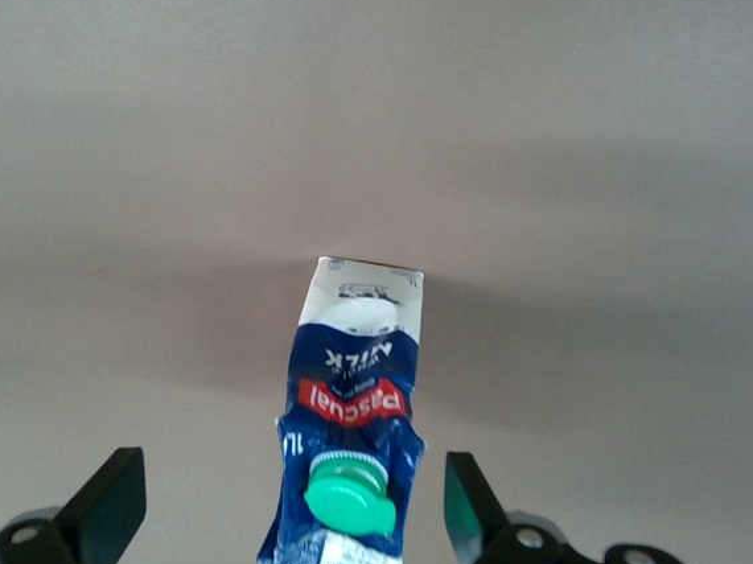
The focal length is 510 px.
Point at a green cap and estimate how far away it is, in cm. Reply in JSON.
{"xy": [346, 493], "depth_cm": 18.8}
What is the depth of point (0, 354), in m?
0.435
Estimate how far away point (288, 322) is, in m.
0.388
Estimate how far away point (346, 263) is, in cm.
35.0
